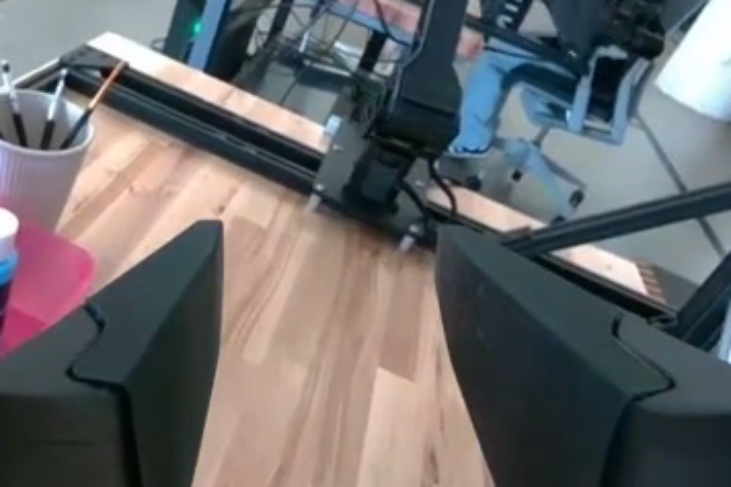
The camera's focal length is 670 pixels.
Horizontal side of the thin brush near (11, 93) where the fingertips appear: right
With respect to the thin paintbrush near (70, 130), the fingertips show up on the right side of the frame.
